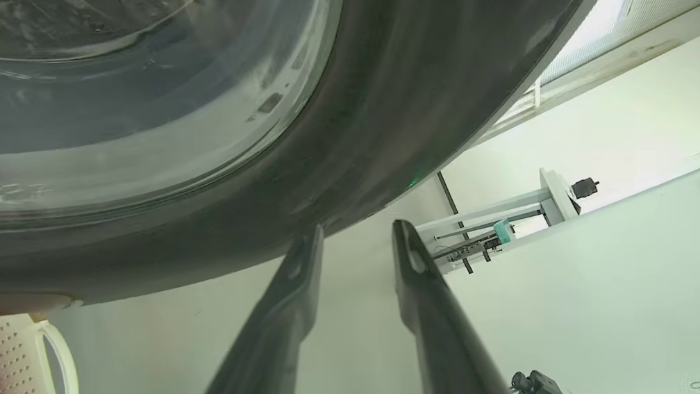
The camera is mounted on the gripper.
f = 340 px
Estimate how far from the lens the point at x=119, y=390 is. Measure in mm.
498 mm
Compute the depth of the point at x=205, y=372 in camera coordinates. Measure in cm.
62.1 cm
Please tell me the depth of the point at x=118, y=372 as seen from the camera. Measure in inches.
19.9 in
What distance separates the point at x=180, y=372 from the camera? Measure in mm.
580 mm
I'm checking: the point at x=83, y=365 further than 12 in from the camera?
yep
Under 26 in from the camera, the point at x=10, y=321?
yep
